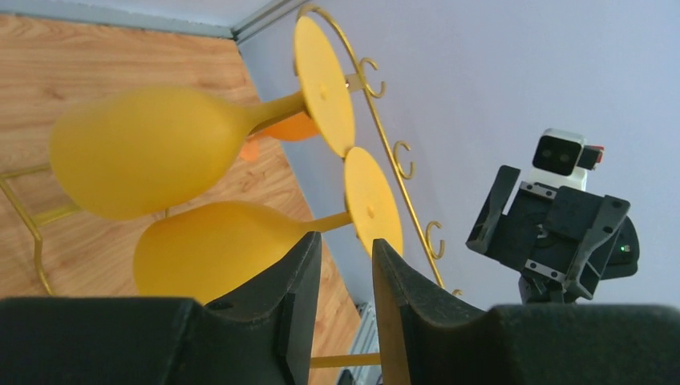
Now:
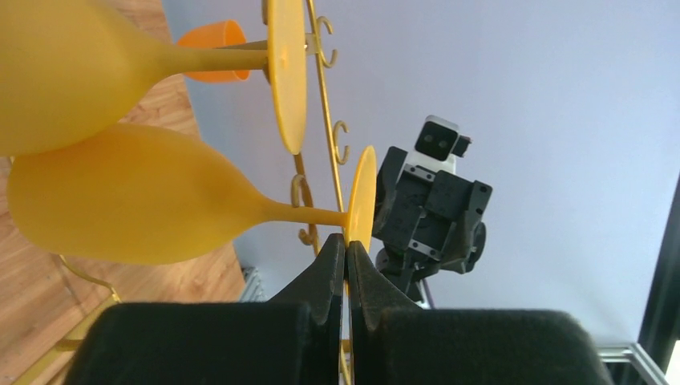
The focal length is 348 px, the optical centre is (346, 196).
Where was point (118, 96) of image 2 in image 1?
[226, 156]
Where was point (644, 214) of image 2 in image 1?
out of view
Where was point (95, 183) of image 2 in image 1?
[220, 221]
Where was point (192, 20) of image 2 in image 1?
[279, 95]
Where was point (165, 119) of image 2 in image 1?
[270, 179]
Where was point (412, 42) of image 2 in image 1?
[475, 57]
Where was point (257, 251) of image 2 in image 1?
[366, 286]
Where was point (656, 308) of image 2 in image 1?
out of view
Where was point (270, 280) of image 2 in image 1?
hidden
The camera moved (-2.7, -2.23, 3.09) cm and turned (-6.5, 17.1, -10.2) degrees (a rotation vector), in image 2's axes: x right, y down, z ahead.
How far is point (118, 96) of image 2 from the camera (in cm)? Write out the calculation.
In image 1: (226, 156)
Lens distortion: small
Without the rotation = (226, 156) rotated by (6.5, -17.1, 10.2) degrees = (103, 69)
Shift in y = 69 − 96 = -27 px
Pixels from centre = 69 − 196 = -127 px
Depth = (focal length × move down − pixels from centre × move ahead) / shift = (348 × (-2.23) − (-127) × 3.09) / (-27) = (-776.04 − (-392.43)) / (-27) = -383.61 / (-27) = 14.2 cm
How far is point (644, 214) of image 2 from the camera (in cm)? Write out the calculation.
In image 1: out of view, so can't triangulate
Estimated depth ≈ 71.9 cm
